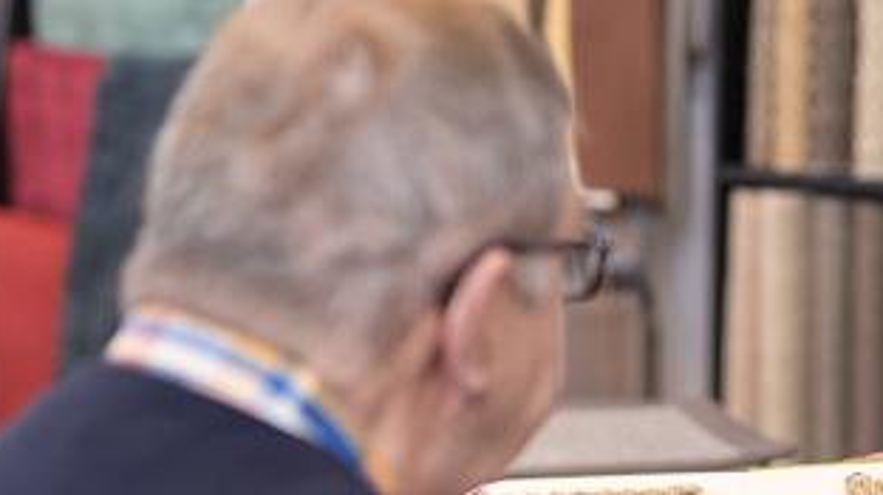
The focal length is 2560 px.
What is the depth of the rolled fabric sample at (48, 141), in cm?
491.0
